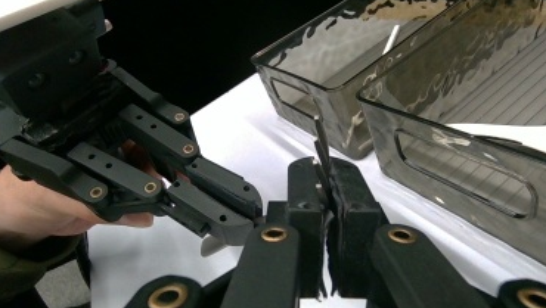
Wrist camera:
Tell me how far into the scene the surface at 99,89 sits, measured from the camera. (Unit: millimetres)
It's 177 mm away.

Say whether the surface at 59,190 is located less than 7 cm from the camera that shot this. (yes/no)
No.

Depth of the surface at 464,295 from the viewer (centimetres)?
5.0 cm from the camera.

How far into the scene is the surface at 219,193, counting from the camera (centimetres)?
That's 15.4 cm.

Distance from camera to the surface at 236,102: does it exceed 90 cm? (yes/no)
No.

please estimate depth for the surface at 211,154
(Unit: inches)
I'd estimate 15.8 in.

